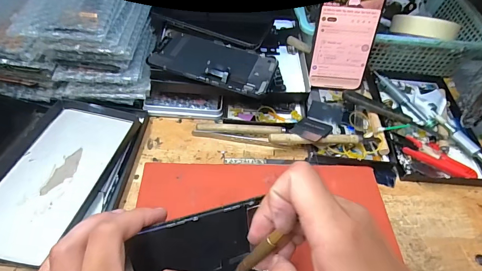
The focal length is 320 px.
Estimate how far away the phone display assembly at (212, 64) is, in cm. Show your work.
Edge pixels: (158, 49), (272, 81)
True size ≈ 13.7 cm
Apparent size = √((272 − 158)² + (81 − 49)²) = 118 px
Depth = focal length × true size / apparent size = 320 × 13.7 / 118 = 37.2 cm
